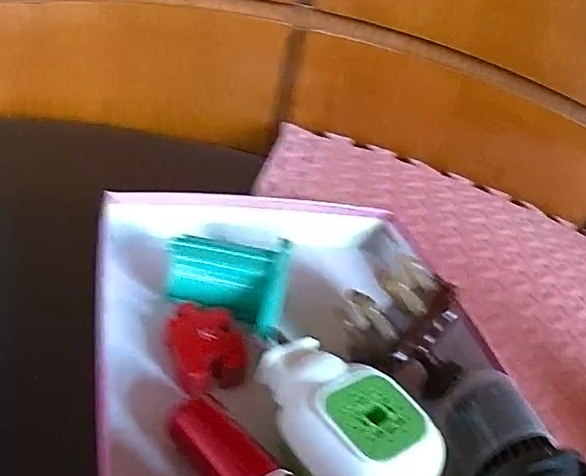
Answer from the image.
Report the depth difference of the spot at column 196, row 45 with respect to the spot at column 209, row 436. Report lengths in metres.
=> about 0.366 meters
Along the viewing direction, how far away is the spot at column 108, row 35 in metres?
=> about 0.543 meters
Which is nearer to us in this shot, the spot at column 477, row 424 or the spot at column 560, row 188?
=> the spot at column 477, row 424
